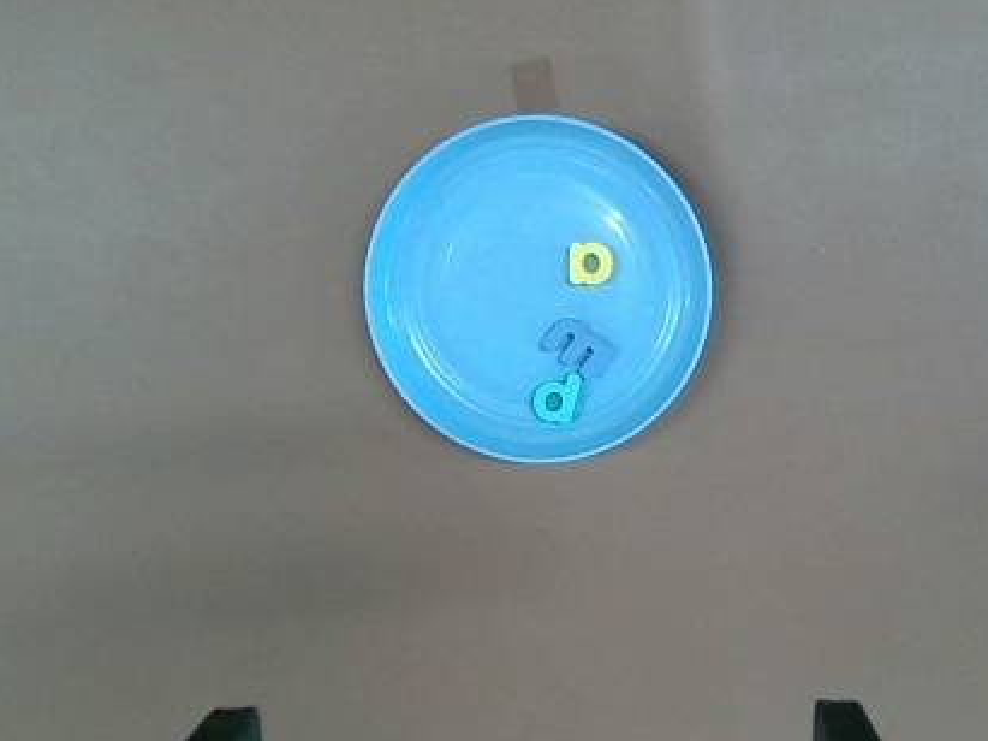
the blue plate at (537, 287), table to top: 20 mm
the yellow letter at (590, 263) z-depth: 544 mm
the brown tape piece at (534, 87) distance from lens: 535 mm
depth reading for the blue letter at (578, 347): 550 mm
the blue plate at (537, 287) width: 194 mm
